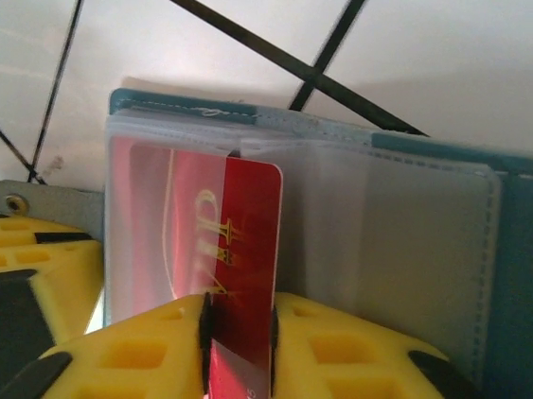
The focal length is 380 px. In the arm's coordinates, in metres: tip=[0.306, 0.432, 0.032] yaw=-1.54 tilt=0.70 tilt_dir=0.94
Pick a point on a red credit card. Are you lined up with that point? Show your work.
Red credit card: pixel (204, 214)
Where the gripper would land if lowered vertically: (238, 313)
Gap right in the picture ≈ -0.007 m
Gap up in the picture ≈ 0.025 m
Picture right, in the arm's axes = (cos(yaw), sin(yaw)) = (cos(-1.54), sin(-1.54)) = (0.031, -1.000)
Picture up, in the arm's axes = (-sin(yaw), cos(yaw)) = (1.000, 0.031)
Move = gap right * picture right + gap up * picture up = -0.007 * (0.031, -1.000) + 0.025 * (1.000, 0.031) = (0.025, 0.008) m
New position = tip + move = (0.306, 0.432) + (0.025, 0.008) = (0.331, 0.440) m
Length of the move = sqrt(0.025^2 + 0.008^2) = 0.026 m
Lined up (within 0.02 m)? 0.026 >= 0.02, so no
